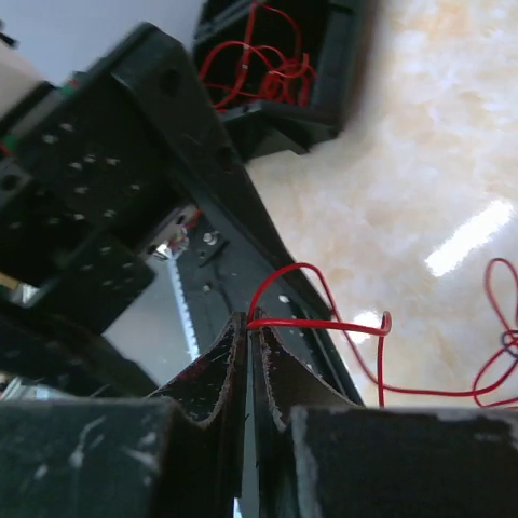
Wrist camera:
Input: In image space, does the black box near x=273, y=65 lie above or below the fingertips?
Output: above
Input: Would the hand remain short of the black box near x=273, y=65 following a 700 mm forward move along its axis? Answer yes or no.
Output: no
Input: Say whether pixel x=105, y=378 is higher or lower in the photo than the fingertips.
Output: lower
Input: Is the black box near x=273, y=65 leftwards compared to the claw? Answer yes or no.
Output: no
